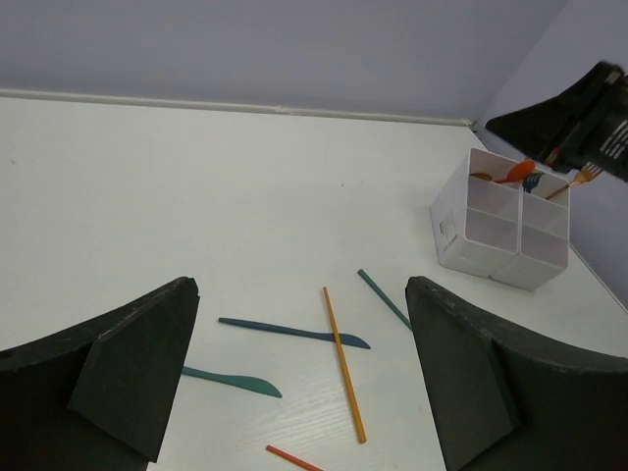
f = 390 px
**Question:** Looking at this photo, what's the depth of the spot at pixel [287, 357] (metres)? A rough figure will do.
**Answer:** About 0.44 metres

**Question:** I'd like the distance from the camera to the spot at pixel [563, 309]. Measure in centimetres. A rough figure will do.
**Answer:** About 64 centimetres

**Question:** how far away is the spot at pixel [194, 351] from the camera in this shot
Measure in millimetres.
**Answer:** About 408 millimetres

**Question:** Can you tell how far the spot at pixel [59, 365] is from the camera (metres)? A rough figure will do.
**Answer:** About 0.07 metres

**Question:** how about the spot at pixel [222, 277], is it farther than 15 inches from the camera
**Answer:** Yep

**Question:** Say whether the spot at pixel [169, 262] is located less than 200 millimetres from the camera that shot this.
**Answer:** Nope

